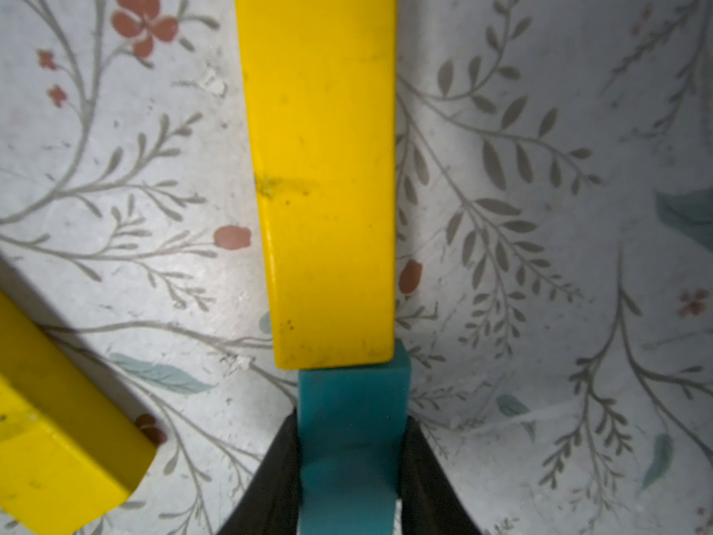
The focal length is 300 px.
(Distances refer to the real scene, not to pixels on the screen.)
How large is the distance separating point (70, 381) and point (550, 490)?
0.16m

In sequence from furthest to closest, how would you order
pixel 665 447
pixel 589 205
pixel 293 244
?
pixel 665 447, pixel 589 205, pixel 293 244

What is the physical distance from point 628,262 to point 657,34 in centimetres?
5.6

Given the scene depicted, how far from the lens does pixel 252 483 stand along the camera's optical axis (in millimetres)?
69

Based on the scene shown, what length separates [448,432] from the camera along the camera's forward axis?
0.335 feet

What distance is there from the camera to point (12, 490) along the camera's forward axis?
0.251 ft

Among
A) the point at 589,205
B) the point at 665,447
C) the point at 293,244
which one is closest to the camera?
the point at 293,244

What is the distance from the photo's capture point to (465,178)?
79 mm

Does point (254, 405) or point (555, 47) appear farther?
point (254, 405)

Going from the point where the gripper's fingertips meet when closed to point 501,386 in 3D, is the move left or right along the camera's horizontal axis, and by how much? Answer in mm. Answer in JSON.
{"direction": "right", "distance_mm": 47}

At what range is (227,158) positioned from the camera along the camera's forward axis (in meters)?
0.07

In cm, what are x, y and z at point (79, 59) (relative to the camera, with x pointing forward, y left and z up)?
(6.5, 6.1, 4.2)

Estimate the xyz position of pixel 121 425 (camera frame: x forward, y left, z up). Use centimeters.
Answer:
(8.6, 6.8, -4.2)

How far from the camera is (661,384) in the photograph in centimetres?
10.5

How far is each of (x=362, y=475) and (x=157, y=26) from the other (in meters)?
0.11

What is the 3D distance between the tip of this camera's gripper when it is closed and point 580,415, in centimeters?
7.9

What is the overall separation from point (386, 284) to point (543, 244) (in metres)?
0.05

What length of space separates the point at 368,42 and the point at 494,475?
0.431 feet

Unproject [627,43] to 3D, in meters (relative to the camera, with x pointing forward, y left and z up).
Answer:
(0.074, -0.067, 0.052)

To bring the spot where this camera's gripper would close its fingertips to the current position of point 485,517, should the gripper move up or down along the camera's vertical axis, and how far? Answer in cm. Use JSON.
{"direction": "down", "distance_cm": 3.9}

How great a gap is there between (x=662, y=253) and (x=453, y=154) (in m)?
0.07

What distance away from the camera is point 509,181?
0.08 meters

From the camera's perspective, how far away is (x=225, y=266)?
0.08 meters

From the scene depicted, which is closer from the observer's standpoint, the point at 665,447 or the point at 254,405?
the point at 254,405

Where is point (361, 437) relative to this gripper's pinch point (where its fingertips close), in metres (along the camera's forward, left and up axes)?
(-0.016, -0.001, 0.008)

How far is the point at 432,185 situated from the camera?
0.08m
